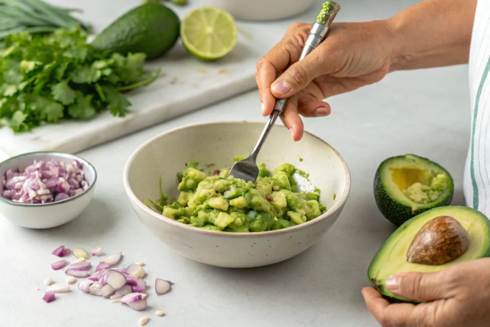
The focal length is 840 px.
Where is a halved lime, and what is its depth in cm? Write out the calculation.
Location: (208, 33)
Opposite edges: (180, 25), (236, 40)
Size in pixels = √((236 − 180)² + (40 − 25)²) = 58 px
Physical size ≈ 6.4 cm
Depth = focal length × physical size / size in pixels = 840 × 6.4 / 58 = 92.7 cm
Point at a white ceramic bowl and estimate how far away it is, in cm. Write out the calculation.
Location: (222, 155)
Opposite edges: (124, 182), (347, 196)
Size in pixels = √((347 − 124)² + (196 − 182)²) = 223 px
Physical size ≈ 17.1 cm
Depth = focal length × physical size / size in pixels = 840 × 17.1 / 223 = 64.4 cm
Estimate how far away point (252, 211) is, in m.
0.574
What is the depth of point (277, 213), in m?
0.593
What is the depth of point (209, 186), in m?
0.594
